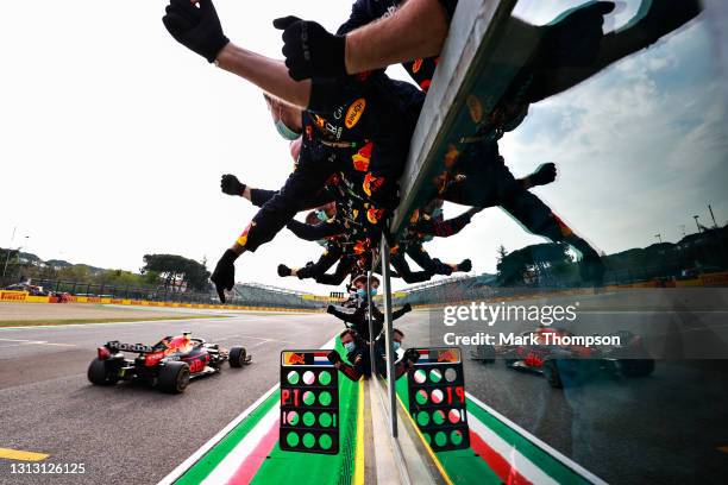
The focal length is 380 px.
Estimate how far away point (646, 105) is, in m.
1.370
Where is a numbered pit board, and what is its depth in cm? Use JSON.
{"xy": [308, 403], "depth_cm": 394.3}
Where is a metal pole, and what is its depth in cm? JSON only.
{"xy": [389, 340], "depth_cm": 355.2}
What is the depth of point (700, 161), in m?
1.272
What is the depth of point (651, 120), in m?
1.370
